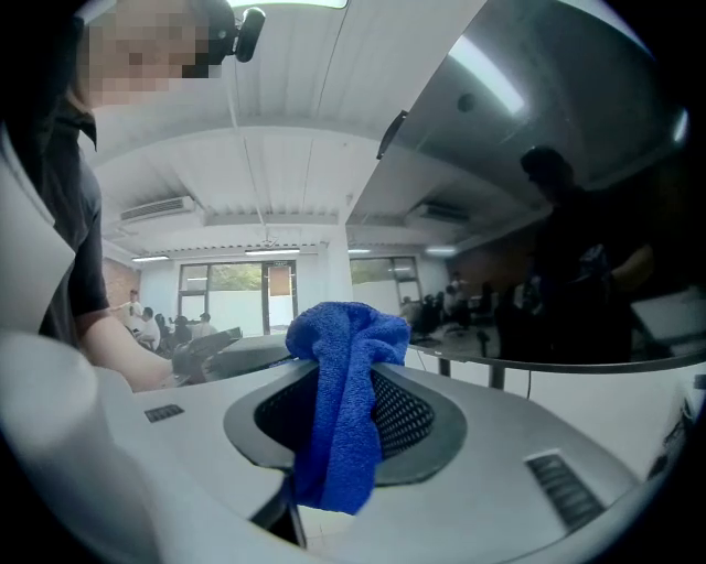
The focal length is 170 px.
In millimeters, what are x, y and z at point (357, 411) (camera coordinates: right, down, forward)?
(4, 72, 77)

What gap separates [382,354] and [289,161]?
98.53 inches

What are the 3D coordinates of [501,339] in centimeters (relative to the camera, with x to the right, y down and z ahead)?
(28.0, 11.2, 23.8)

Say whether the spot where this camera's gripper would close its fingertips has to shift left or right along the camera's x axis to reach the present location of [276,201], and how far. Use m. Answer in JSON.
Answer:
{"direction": "left", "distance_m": 1.272}

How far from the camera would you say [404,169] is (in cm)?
46.5

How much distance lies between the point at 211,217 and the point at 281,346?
12.176 feet

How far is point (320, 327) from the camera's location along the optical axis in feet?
0.33

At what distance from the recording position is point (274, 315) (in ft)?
14.10

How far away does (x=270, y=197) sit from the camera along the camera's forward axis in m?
2.48

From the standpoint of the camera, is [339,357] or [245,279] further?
[245,279]

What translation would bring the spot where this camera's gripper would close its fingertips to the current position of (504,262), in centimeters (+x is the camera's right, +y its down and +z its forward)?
(28.4, -8.3, 13.0)

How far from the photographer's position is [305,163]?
1.93 m

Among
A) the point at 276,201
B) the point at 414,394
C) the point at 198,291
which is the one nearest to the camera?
the point at 414,394

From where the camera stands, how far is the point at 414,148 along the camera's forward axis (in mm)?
404

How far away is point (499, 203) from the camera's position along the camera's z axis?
23.2cm

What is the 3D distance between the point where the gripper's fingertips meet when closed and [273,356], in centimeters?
5.2

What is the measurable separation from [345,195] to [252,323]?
394.8 centimetres

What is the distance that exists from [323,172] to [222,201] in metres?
1.80

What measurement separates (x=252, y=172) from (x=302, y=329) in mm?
2688

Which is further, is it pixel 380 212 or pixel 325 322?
pixel 380 212

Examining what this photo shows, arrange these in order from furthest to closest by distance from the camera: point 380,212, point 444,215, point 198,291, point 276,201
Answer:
1. point 198,291
2. point 276,201
3. point 380,212
4. point 444,215

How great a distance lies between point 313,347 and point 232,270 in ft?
17.12

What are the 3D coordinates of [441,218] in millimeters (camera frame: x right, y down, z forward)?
(223, -149, 366)

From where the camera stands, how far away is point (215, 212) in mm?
2464

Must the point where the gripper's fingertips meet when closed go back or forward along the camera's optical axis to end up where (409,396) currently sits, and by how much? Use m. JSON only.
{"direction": "back", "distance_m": 0.044}

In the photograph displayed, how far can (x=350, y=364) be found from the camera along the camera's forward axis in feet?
0.30

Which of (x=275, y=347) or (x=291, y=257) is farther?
(x=291, y=257)
